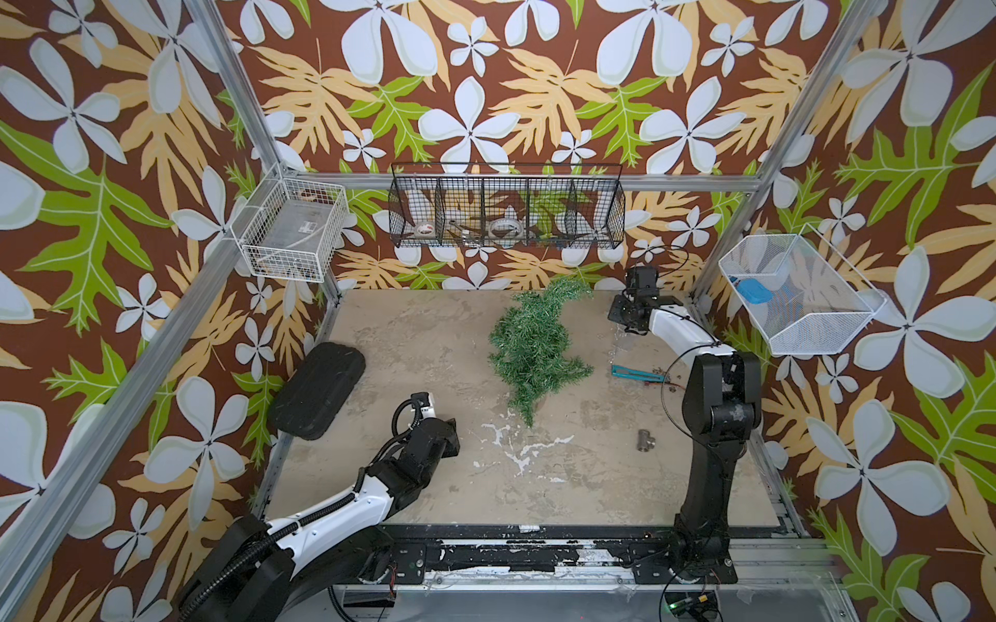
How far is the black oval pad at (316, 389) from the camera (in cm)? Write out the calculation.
Opposite edges: (290, 372), (342, 406)
Actual span ≈ 16.4 cm
Span in the image = sqrt((342 - 290)^2 + (406 - 372)^2) = 62 px
Focal length ≈ 380 px
Depth = focal length * actual span / span in the image = 380 * 16.4 / 62 = 100.5 cm
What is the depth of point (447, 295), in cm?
123.7
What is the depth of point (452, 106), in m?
0.830
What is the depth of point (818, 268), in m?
0.796
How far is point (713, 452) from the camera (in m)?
0.593
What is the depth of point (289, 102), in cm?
82.7
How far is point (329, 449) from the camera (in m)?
0.914
